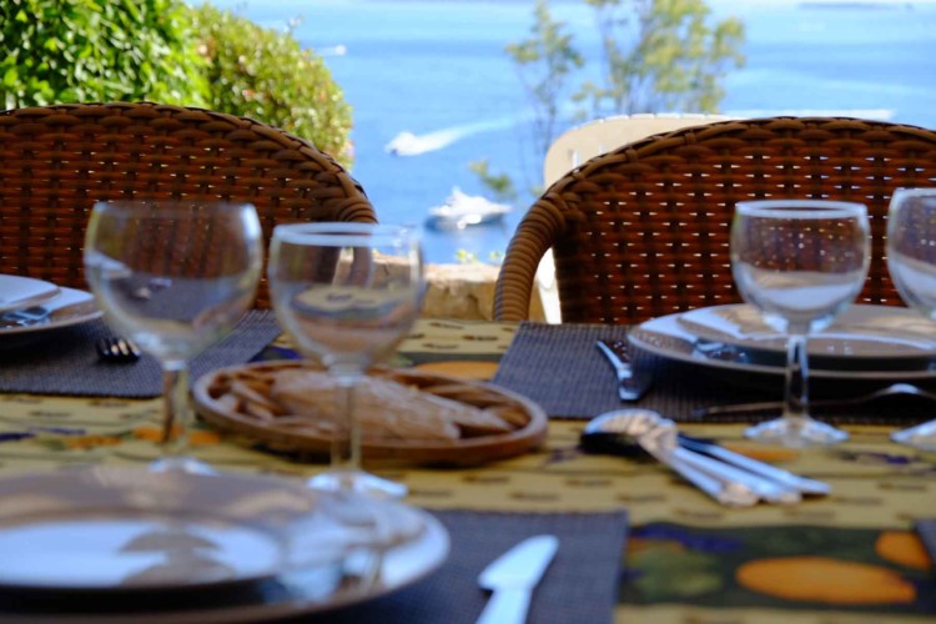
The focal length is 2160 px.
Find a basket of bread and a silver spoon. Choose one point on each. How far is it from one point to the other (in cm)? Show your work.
Basket of bread: pixel (380, 413), depth: about 158.1 cm
Silver spoon: pixel (690, 459), depth: about 153.3 cm
Offset across the image: about 22.5 cm
Depth offset = 158.1 - 153.3 = 4.8 cm
Distance = sqrt(offset across the image^2 + depth offset^2) = sqrt(22.5^2 + 4.8^2) = 23.0 cm
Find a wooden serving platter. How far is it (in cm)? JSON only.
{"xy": [375, 446], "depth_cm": 154.0}
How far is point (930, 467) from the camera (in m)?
1.566
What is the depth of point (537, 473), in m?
1.540
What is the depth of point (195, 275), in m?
1.452
